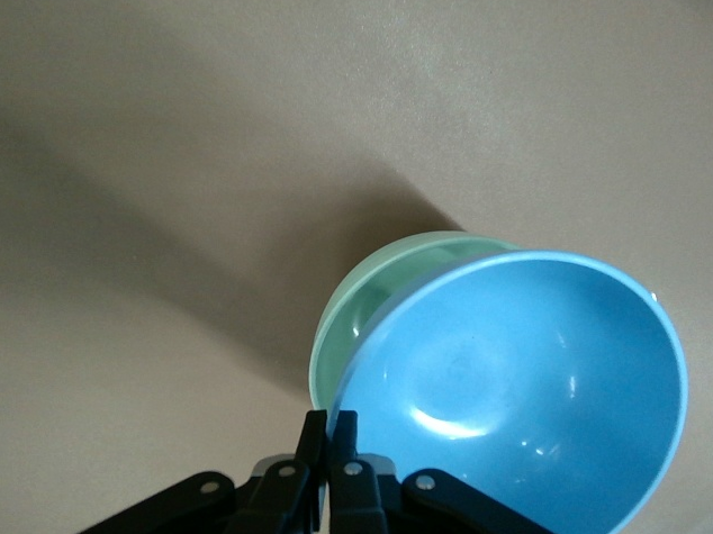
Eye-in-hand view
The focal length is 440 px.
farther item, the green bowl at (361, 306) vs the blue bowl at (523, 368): the green bowl
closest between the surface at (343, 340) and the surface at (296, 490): the surface at (296, 490)
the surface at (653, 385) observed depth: 170 mm
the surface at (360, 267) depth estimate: 229 mm
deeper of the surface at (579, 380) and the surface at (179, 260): the surface at (179, 260)
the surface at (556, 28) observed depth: 212 mm
